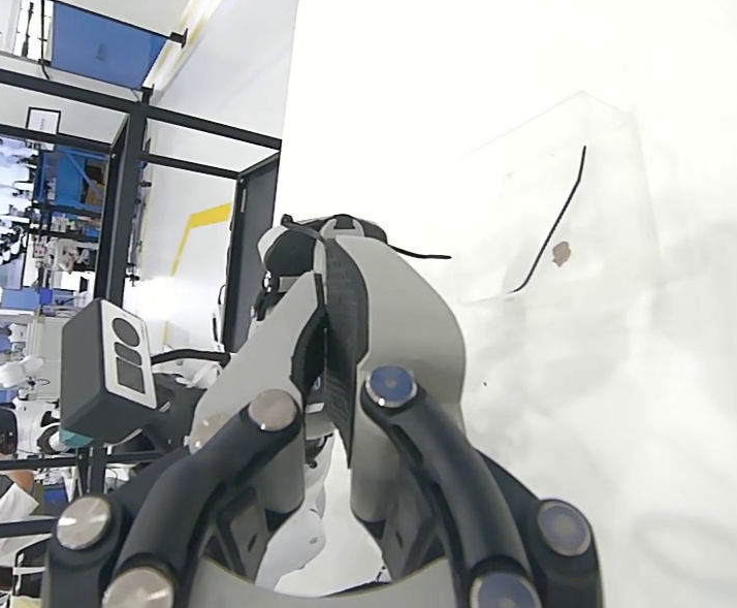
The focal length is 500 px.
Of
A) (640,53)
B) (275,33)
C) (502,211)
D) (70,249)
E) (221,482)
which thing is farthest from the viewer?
(70,249)

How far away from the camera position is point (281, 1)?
8.069 ft

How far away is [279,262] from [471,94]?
223mm

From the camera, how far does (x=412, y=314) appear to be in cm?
9.8

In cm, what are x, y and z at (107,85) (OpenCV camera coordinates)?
(-247.3, -198.3, 434.1)

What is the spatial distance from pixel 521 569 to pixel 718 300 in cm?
21.1

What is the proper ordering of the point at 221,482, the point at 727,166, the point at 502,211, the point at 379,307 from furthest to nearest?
the point at 502,211 → the point at 727,166 → the point at 379,307 → the point at 221,482

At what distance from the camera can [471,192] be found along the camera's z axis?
1.170 feet

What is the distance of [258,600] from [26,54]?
18.086 ft

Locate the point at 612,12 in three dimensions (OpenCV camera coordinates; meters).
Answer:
(0.139, -0.162, 0.270)

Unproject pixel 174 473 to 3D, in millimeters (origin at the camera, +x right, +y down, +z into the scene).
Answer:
(-29, 26, 76)

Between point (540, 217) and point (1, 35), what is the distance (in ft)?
18.112

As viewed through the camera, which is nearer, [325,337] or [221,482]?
[221,482]

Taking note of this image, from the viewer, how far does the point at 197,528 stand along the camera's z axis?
70 mm

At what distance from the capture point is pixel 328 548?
0.462 meters

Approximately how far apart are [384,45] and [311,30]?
7.82 inches

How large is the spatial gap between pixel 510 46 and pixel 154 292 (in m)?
3.862

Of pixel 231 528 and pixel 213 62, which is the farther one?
pixel 213 62

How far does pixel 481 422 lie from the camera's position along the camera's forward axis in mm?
335

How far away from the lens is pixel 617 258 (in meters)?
0.264

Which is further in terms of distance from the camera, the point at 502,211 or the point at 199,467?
the point at 502,211

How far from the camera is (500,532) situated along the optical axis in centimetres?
6.9

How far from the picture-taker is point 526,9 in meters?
0.322
